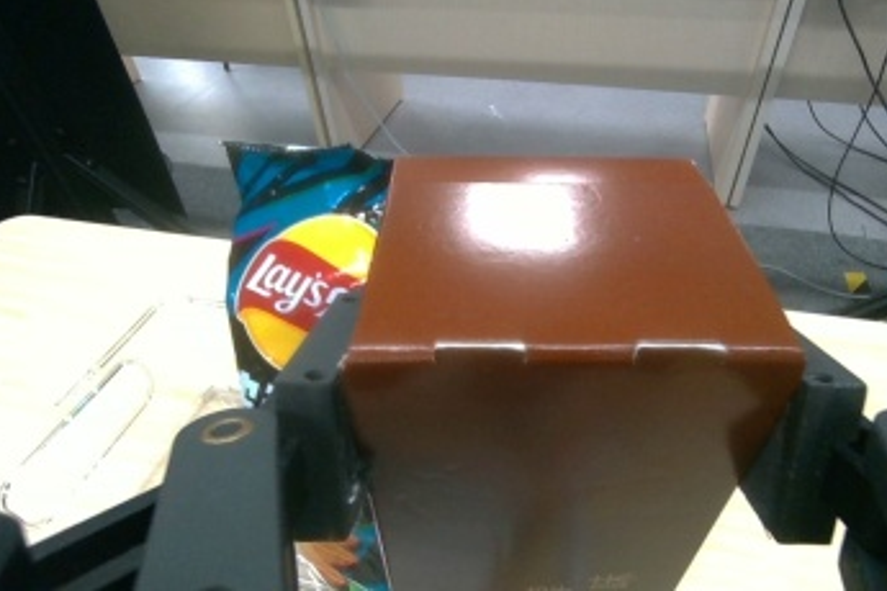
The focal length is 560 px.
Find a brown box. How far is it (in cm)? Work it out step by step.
Pixel: (574, 363)
Edge pixels: (345, 373), (800, 373)
Span in the image = 800 - 345 = 455 px
True span ≈ 5.5 cm
Depth = focal length × true span / span in the image = 560 × 5.5 / 455 = 6.8 cm
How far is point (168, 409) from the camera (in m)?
0.344
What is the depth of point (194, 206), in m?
1.578
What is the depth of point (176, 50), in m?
1.516
